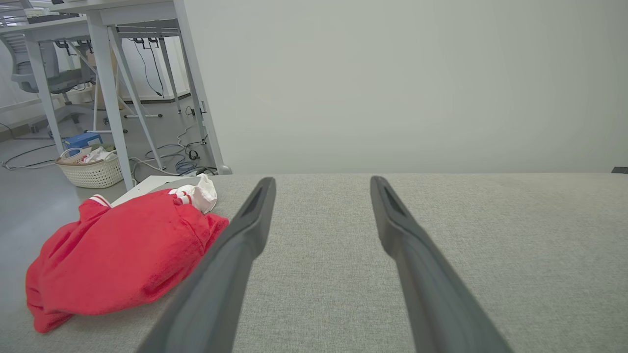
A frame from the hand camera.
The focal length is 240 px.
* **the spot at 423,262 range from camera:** 2.6 inches
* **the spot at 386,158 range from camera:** 27.0 inches
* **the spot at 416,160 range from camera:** 26.6 inches
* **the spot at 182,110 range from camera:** 97.5 inches
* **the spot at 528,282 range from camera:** 9.5 inches
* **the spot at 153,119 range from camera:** 91.0 inches
